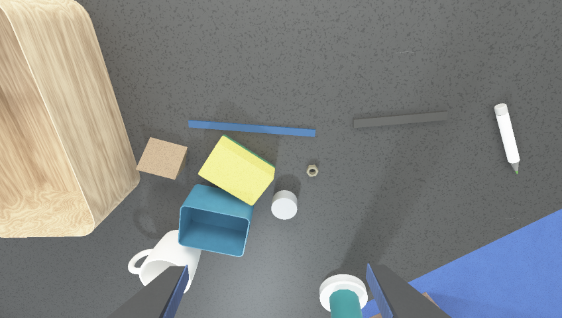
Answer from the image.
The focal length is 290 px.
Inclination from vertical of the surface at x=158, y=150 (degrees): 42
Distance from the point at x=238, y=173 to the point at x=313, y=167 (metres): 0.115
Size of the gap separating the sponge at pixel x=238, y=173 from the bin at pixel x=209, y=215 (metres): 0.006
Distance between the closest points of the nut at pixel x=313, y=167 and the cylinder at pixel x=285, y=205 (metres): 0.045
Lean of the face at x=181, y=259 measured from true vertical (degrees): 1
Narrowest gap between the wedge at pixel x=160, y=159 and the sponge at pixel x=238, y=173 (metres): 0.031
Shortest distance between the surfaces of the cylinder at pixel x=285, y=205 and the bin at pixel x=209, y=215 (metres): 0.029
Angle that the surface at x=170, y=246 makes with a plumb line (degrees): 3
